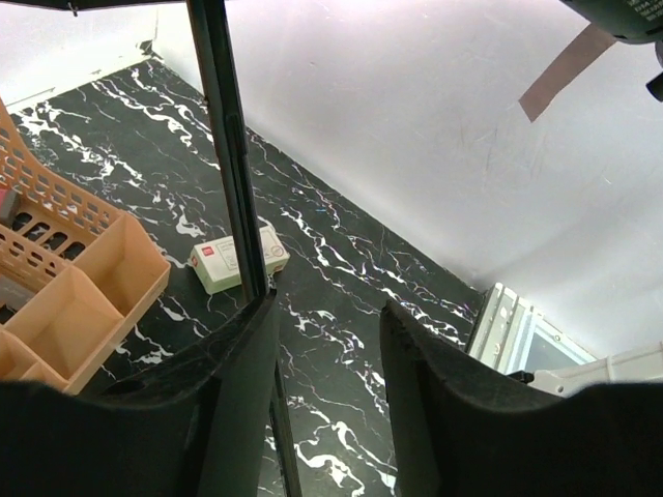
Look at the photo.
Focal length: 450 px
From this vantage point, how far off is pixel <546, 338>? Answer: 28.9 inches
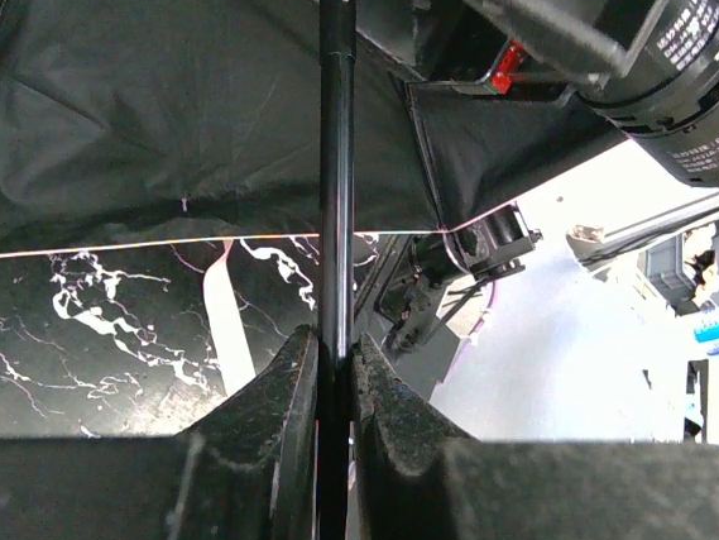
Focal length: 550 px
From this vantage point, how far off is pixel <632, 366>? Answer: 33.5 inches
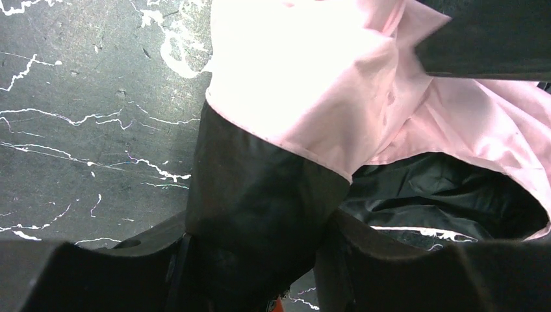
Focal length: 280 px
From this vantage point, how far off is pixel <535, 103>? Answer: 4.7 inches
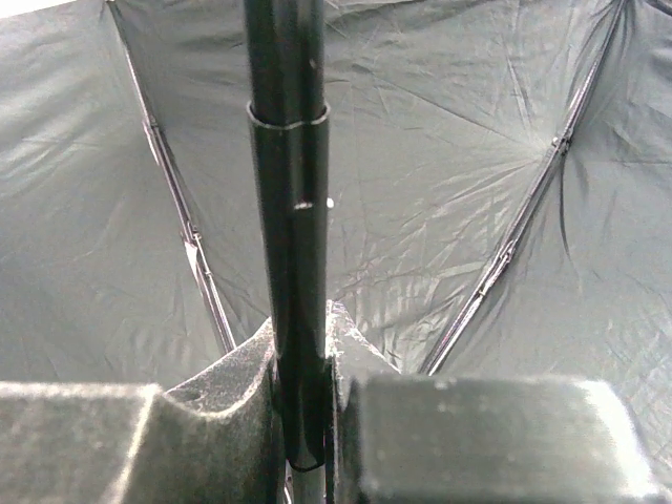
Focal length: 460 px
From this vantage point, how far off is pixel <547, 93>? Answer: 16.2 inches
